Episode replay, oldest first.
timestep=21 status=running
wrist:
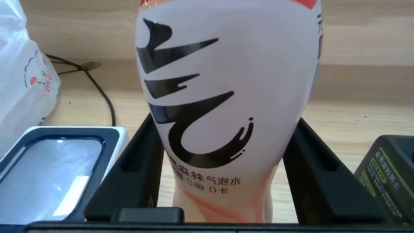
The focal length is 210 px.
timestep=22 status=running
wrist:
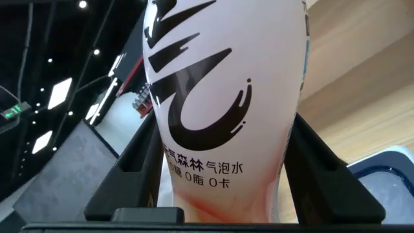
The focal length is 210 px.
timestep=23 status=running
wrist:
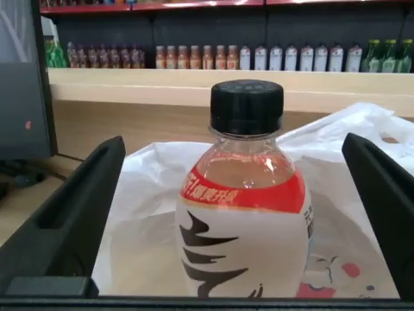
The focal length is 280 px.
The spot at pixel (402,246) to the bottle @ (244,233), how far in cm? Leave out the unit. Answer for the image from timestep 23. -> 5.2
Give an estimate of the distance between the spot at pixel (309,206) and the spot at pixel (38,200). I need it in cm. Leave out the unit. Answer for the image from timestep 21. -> 17.0
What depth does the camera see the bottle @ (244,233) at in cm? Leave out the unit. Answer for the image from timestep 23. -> 11.0
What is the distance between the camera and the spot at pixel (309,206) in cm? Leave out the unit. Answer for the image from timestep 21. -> 8.2
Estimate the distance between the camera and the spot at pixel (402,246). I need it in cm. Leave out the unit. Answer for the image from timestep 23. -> 8.3
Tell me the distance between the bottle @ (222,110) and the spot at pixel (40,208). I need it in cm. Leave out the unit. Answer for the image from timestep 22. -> 97.8
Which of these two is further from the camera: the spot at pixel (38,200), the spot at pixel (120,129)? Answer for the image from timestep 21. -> spot at pixel (120,129)
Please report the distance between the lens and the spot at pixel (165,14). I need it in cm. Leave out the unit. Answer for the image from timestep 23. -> 176.2
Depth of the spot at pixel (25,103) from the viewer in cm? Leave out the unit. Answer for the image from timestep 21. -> 25.9
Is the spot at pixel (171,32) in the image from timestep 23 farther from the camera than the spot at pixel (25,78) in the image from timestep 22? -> no
